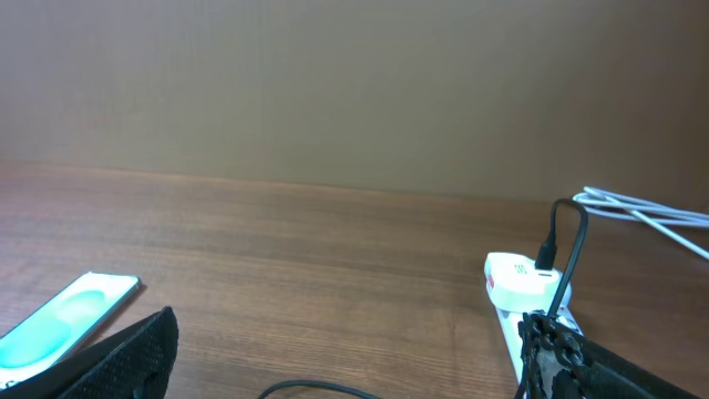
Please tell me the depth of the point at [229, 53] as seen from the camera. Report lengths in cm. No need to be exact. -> Roughly 57 cm.
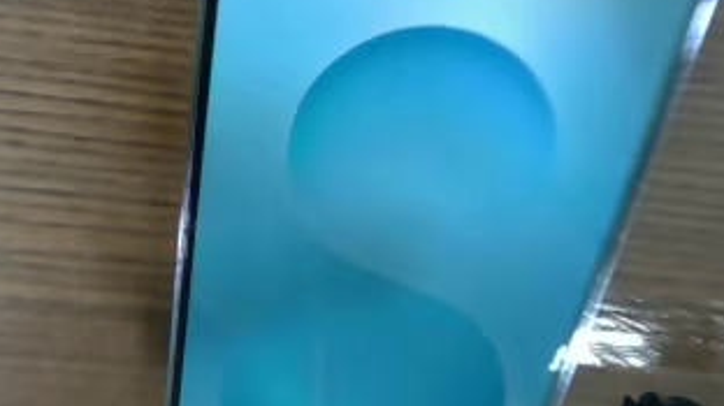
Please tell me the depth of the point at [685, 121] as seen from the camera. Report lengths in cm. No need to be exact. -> Roughly 13 cm.
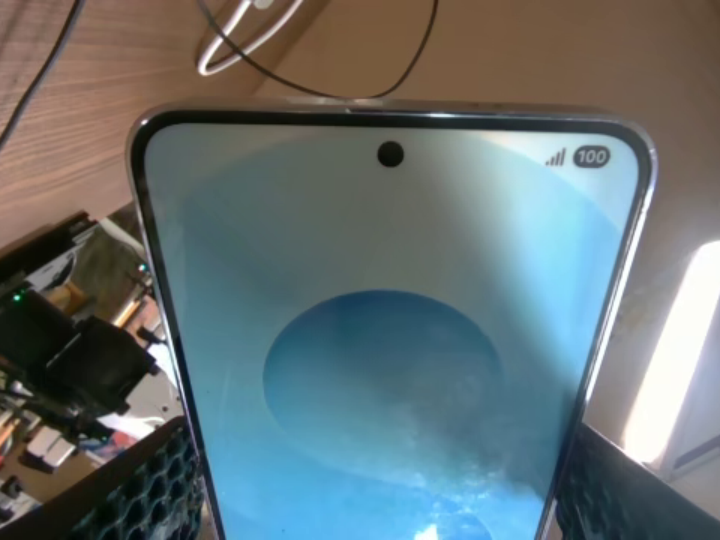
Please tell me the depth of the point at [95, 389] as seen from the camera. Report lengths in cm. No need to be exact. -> Roughly 46 cm.
